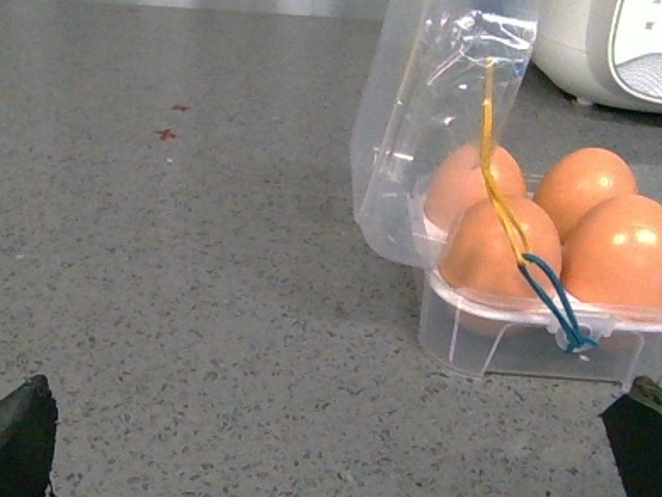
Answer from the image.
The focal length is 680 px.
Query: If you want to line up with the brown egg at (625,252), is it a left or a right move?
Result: Right, that's it.
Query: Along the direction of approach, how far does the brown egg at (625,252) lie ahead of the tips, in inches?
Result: That'd be 4.8 inches.
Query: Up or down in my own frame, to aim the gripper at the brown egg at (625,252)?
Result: The gripper should go down.
